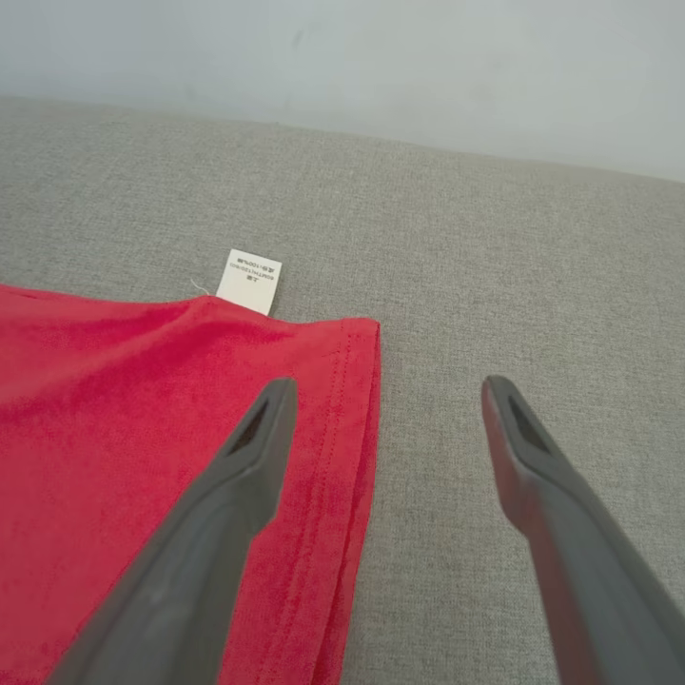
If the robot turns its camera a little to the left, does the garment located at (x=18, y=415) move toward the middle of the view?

Yes

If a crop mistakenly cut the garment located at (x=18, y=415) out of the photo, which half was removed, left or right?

Left

